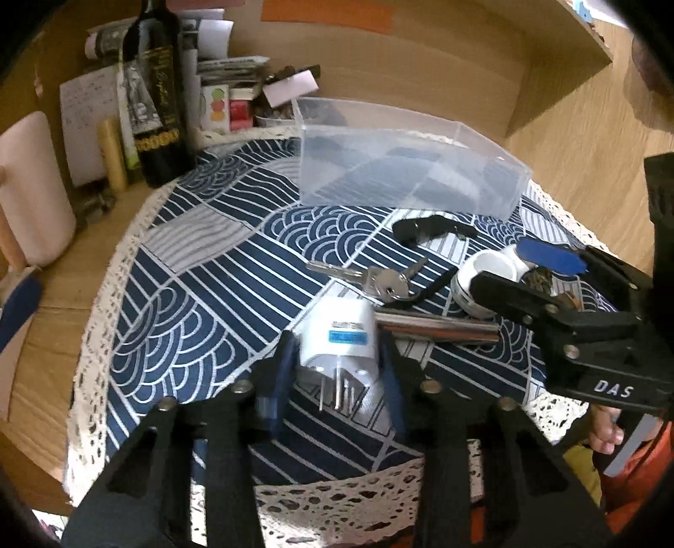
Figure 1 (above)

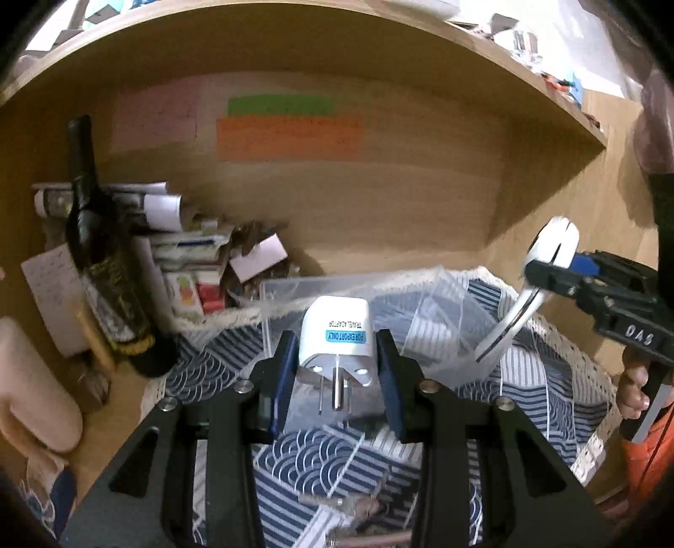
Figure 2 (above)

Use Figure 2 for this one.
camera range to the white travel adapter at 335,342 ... 4 inches.
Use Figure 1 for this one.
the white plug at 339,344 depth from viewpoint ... 4 inches.
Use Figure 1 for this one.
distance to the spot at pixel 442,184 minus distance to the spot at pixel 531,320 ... 5 inches.
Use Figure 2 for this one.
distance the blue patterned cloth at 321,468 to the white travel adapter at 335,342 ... 6 inches.
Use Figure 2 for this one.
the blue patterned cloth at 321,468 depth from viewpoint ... 7 inches.
